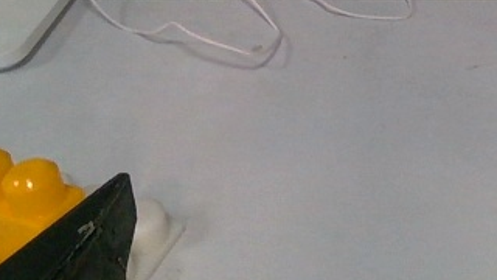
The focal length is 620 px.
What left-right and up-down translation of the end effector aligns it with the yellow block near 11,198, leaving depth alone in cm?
15.3 cm left / 13.1 cm down
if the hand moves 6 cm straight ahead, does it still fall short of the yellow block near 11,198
yes
